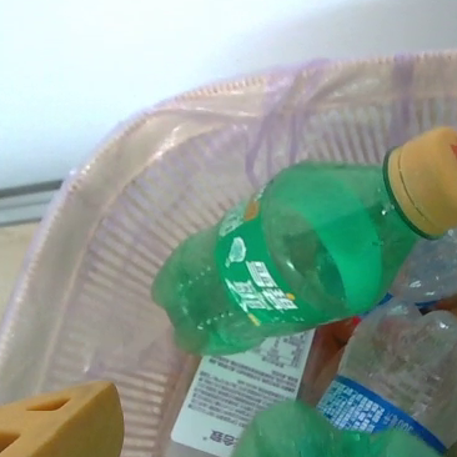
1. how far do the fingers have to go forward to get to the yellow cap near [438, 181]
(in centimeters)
6.1 centimeters
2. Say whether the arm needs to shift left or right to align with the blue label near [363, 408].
Right
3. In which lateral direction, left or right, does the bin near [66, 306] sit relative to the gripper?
Left
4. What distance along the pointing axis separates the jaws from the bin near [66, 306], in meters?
0.096 meters
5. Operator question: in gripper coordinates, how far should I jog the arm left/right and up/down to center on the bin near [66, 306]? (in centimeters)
Left: 9.8 centimeters and down: 4.7 centimeters
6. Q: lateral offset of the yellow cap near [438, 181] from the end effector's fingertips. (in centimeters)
Right: 3.7 centimeters
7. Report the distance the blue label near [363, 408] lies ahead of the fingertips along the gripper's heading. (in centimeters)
6.9 centimeters
